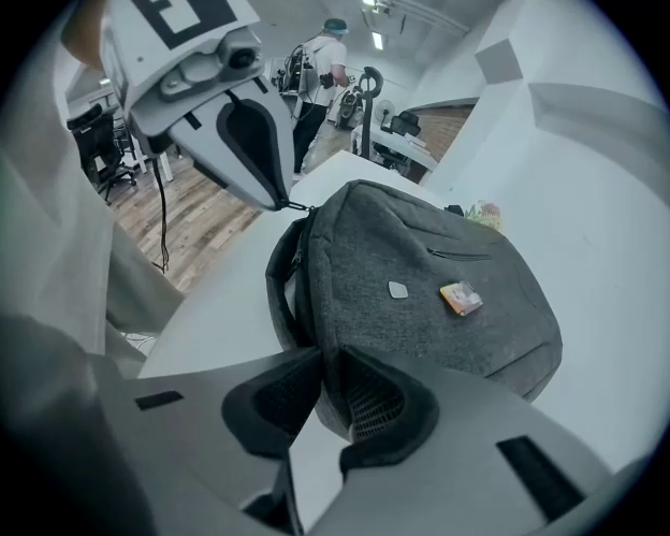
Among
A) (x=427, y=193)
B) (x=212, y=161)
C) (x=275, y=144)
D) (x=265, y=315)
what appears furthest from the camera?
(x=427, y=193)

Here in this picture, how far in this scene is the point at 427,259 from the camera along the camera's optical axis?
0.173 metres

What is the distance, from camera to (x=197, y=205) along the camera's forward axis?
3.689ft

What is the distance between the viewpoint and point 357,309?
0.435 feet

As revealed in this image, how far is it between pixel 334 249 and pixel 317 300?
0.054 metres

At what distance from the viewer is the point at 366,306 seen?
136 mm

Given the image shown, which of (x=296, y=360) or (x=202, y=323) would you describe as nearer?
(x=296, y=360)

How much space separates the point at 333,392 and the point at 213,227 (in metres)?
1.407

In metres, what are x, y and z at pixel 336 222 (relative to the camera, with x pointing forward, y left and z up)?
(0.155, -0.002, 0.044)

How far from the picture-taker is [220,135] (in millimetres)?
78

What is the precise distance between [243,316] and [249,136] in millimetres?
163

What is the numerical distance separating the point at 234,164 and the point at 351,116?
492.7cm

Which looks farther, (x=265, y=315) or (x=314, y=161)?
(x=314, y=161)

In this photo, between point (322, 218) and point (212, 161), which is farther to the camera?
point (322, 218)

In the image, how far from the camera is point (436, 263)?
17.7cm

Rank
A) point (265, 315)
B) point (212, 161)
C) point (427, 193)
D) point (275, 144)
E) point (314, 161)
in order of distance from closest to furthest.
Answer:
point (212, 161), point (275, 144), point (265, 315), point (427, 193), point (314, 161)

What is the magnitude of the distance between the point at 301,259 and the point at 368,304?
7.0cm

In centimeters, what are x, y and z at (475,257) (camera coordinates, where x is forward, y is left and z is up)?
(20.1, -21.4, 1.6)

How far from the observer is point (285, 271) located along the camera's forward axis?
0.138m

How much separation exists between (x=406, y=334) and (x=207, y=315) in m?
0.187

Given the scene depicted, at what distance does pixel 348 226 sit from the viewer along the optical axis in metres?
0.160

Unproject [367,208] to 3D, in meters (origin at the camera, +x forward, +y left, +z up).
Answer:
(0.168, -0.036, 0.064)

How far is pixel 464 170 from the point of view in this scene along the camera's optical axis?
2.013ft
